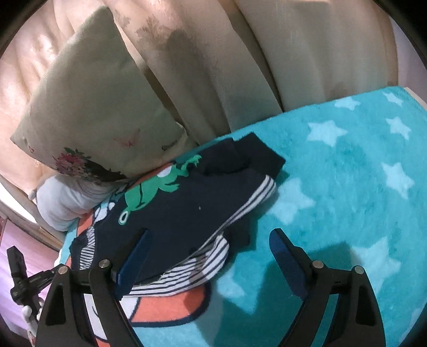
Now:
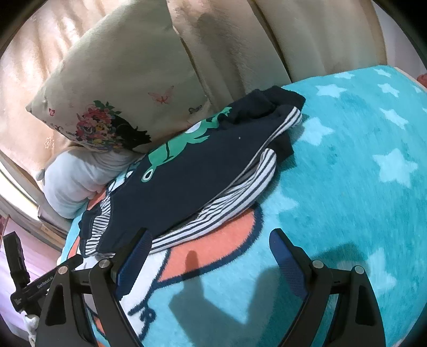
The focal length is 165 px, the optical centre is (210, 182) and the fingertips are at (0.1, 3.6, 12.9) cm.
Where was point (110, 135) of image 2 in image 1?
[87, 174]
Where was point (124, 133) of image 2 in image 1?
[99, 173]
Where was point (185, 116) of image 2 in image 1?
[158, 154]
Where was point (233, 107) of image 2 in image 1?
[202, 157]
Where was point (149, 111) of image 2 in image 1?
[118, 155]
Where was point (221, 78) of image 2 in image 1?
[197, 110]
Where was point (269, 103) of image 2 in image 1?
[240, 160]
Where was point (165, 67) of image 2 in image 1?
[126, 110]
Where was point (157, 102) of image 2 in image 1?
[124, 146]
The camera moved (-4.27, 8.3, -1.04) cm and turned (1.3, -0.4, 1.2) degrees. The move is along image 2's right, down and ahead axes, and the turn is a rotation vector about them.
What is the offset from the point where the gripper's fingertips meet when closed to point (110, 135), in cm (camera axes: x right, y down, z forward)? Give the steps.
Match in image 1: (87, 174)
Lens distortion: too large to triangulate
Estimated depth ≈ 25.9 cm
Right of the camera ≈ -18.7 cm
Down from the camera ≈ -8.7 cm
Offset = (right, down, depth) - fingertips = (-18.7, -8.7, 25.9) - (0.1, 3.6, 12.9) = (-18.8, -12.3, 13.0) cm
If I closed now, would that point be between the fingertips? no
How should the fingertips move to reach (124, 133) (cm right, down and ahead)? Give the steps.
Match in image 1: (99, 173)
Lens distortion: too large to triangulate
Estimated depth ≈ 26.2 cm
Right of the camera ≈ -15.7 cm
Down from the camera ≈ -9.0 cm
Offset = (right, down, depth) - fingertips = (-15.7, -9.0, 26.2) - (0.1, 3.6, 12.9) = (-15.8, -12.6, 13.3) cm
If I closed now, would that point be between the fingertips? no
